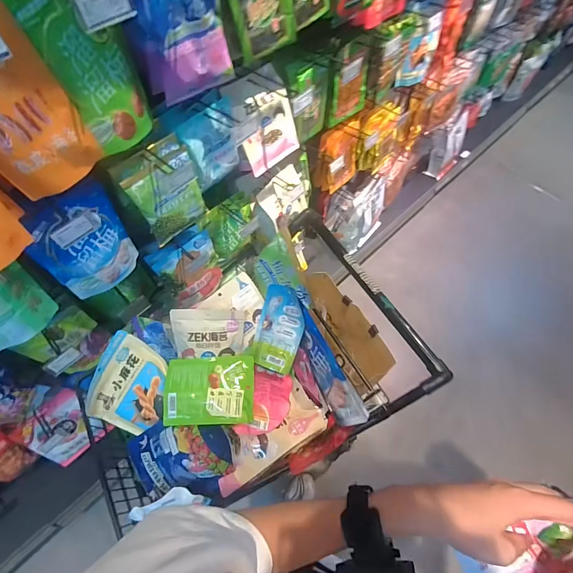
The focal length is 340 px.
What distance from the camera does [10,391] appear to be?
0.906m

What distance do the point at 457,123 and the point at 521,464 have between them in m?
1.719

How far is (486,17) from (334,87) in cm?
91.3

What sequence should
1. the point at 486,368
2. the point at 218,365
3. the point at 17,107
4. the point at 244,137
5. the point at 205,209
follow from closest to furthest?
the point at 17,107
the point at 218,365
the point at 244,137
the point at 205,209
the point at 486,368

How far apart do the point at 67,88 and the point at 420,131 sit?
1622mm

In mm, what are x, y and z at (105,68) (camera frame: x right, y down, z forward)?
(-327, -393, 606)

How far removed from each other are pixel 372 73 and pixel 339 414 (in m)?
1.153

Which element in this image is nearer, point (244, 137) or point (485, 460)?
point (244, 137)

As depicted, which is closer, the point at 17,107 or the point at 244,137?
the point at 17,107

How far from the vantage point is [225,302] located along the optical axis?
724mm

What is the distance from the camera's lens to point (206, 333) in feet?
2.270

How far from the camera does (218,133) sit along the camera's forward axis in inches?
35.09

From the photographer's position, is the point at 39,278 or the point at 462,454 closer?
the point at 39,278

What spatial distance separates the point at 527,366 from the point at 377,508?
2.097m

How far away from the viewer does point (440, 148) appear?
191.8cm

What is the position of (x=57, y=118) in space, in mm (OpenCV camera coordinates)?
(-389, -284, 568)

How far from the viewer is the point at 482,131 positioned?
2270 mm

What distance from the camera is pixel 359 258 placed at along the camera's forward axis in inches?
71.60

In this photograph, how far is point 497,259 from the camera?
2.283m

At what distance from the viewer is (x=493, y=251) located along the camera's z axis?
89.50 inches

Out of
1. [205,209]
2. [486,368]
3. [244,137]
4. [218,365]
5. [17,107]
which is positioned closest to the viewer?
[17,107]

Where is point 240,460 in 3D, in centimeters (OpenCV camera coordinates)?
(-9.0, 34.1, 65.9)

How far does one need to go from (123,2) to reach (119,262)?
0.553 m
